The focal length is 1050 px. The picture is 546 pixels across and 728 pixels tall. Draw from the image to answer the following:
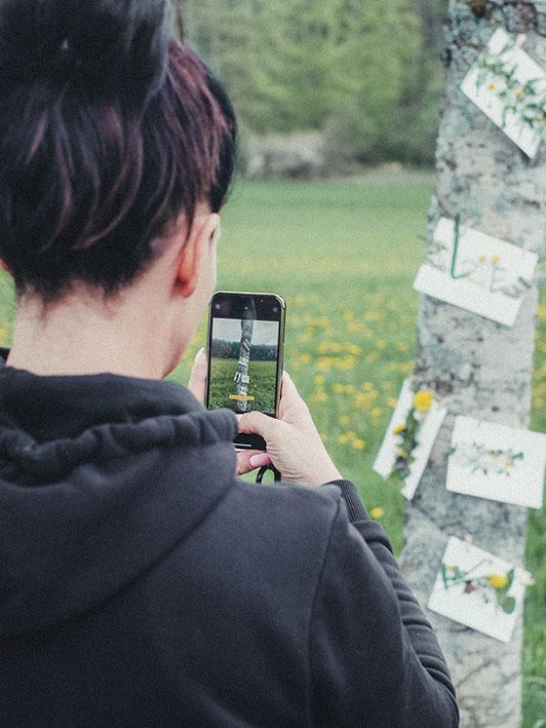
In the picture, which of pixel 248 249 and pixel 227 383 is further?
pixel 248 249

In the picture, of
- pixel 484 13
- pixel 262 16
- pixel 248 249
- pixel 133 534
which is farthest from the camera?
pixel 262 16

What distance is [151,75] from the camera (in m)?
0.91

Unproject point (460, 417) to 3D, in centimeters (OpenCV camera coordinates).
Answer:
(43, 12, 238)

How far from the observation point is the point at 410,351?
23.0 ft

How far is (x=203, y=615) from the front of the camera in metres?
0.92

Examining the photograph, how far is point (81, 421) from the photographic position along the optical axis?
933 millimetres

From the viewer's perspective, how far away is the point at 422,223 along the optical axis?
654 inches

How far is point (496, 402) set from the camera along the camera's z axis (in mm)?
2381

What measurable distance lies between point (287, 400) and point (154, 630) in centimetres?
56

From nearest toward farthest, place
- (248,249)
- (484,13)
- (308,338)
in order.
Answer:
(484,13) < (308,338) < (248,249)

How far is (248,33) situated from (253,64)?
1244 mm

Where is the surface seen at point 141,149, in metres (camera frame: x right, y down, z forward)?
(-0.11, -0.19, 0.90)

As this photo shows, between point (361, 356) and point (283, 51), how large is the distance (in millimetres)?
30167

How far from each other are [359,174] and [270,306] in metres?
28.1

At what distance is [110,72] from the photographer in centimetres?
90

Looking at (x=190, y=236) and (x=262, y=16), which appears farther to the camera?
(x=262, y=16)

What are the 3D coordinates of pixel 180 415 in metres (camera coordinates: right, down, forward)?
(-0.08, 0.05, 0.95)

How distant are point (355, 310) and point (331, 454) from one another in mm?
4216

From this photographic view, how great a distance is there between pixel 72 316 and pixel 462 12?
1605 millimetres

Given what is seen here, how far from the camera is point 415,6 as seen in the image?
34.9 meters

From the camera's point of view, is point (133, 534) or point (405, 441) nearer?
point (133, 534)

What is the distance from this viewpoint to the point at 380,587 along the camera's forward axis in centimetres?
98
